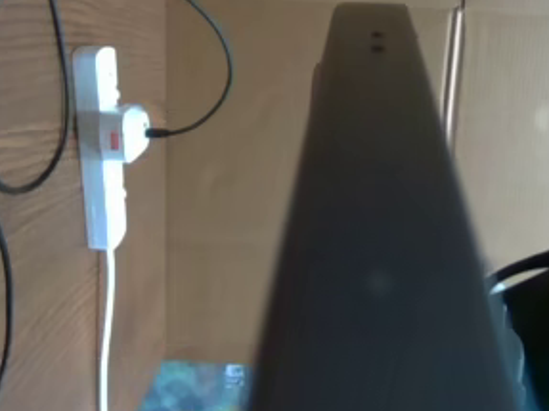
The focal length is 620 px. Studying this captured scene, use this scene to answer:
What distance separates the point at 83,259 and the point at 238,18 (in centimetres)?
47.7

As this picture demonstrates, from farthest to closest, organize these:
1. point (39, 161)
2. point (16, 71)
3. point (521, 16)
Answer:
1. point (521, 16)
2. point (39, 161)
3. point (16, 71)

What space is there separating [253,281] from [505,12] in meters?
0.582

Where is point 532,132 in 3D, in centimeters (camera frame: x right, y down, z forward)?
(40.7, -11.4, 95.0)

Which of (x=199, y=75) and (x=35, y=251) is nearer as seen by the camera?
(x=35, y=251)

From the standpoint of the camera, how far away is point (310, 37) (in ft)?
3.102

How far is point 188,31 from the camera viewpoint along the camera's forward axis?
96.2 cm

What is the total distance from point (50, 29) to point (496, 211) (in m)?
0.724

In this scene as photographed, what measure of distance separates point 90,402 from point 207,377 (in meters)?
0.406

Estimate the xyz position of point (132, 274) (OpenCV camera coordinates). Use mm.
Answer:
(-187, 92, 844)

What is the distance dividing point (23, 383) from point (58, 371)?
7.4 cm

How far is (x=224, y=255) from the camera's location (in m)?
1.033

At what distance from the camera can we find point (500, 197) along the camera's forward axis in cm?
97.7

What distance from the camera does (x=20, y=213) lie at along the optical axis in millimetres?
505

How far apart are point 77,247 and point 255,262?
43.6cm

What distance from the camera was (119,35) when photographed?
73.4 centimetres

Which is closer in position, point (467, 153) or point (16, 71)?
point (16, 71)

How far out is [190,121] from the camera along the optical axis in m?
0.986

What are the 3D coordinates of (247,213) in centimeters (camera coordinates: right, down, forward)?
(-4.2, 1.2, 101.4)

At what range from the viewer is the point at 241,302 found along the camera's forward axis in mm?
1050

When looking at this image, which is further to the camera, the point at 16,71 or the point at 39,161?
the point at 39,161

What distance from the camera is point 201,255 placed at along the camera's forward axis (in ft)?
3.399

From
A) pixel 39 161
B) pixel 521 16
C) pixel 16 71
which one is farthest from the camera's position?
pixel 521 16
